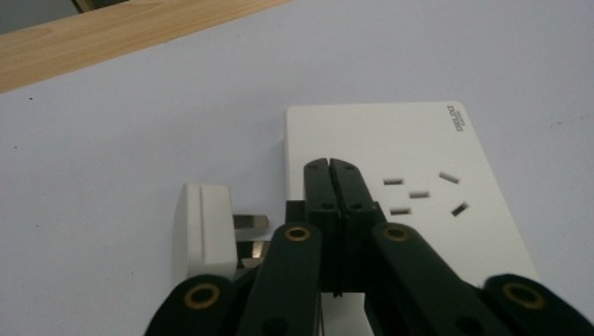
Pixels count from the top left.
Work out how far the point at column 268, row 121 is from the camera's viewpoint. Answer in centimetres. 16.7 cm
Locate the white plug with one point. It may not be in the frame, in which case answer "None". column 205, row 231
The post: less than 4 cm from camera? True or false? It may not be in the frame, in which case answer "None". None
In this image, is the point at column 254, row 144 over 9 cm away from the camera? True or false? true
